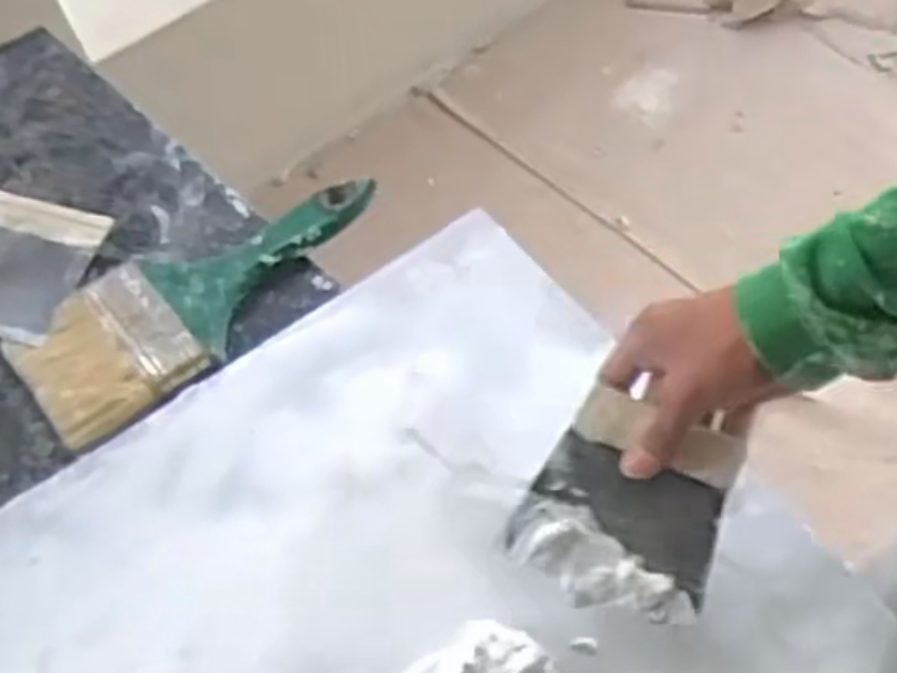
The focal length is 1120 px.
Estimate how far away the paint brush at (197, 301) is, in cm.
69.8
